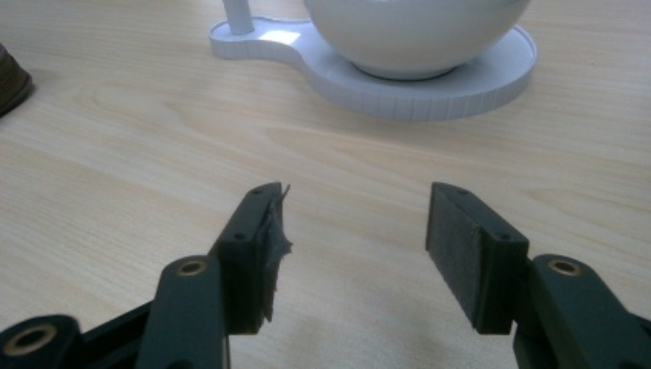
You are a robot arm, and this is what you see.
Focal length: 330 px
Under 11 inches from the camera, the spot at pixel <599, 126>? Yes
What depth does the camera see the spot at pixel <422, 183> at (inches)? 6 inches
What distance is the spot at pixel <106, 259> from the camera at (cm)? 15 centimeters
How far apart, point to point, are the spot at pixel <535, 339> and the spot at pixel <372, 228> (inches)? 3 inches
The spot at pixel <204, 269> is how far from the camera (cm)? 6 centimeters
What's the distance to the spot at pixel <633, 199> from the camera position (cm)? 15 centimeters
